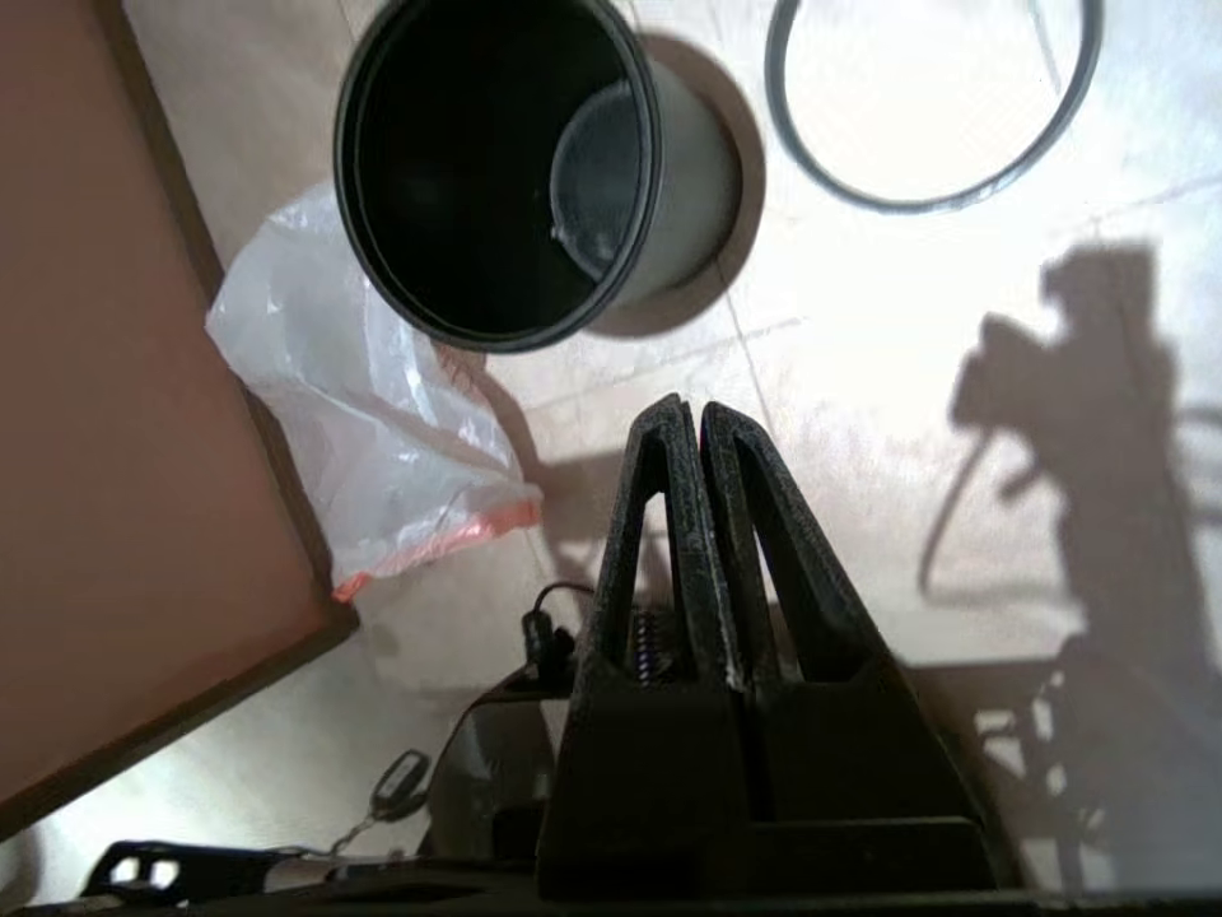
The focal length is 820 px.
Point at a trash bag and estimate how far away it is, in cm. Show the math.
Pixel: (399, 443)
Endpoints: (277, 212), (442, 555)
Size in the image = sqrt((442 - 277)^2 + (555 - 212)^2) = 381 px
Actual size: about 36.0 cm
Distance from the camera = focal length * actual size / size in the image = 820 * 36.0 / 381 = 77.5 cm
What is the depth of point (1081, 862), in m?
0.759
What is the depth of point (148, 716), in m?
0.821
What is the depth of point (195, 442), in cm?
92.2
